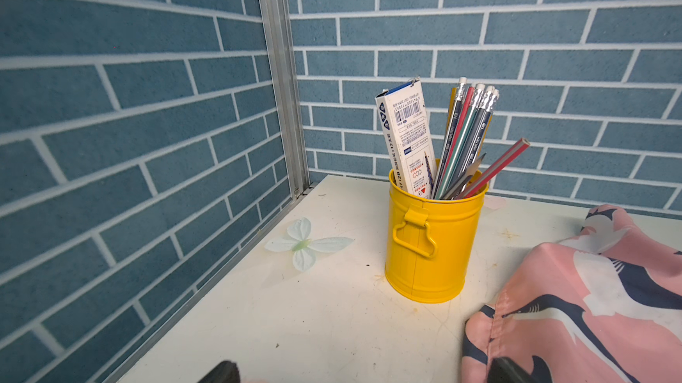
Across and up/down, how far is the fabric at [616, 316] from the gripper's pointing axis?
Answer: Go 21.8 centimetres right and 9.3 centimetres down.
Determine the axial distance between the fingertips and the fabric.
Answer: 10.0 centimetres ahead.
